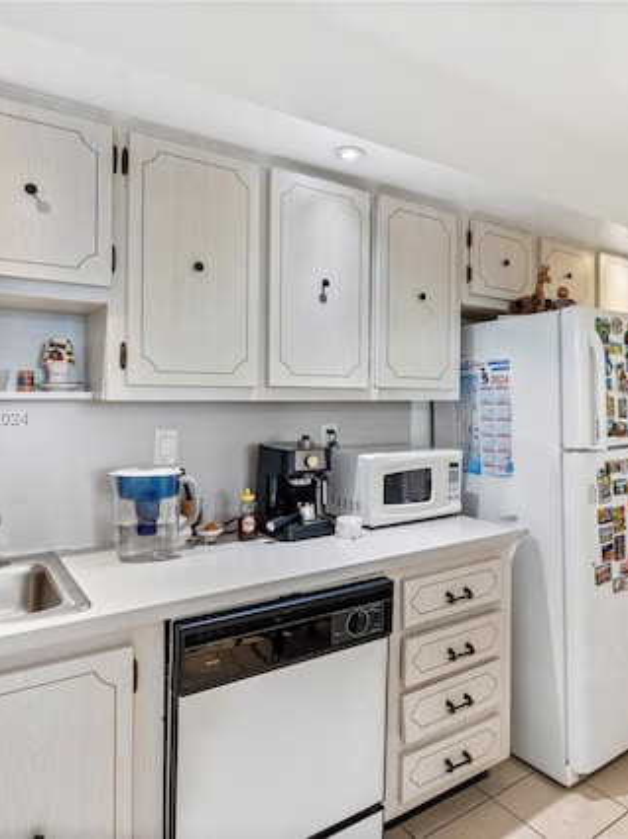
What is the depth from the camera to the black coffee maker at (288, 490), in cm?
209.8
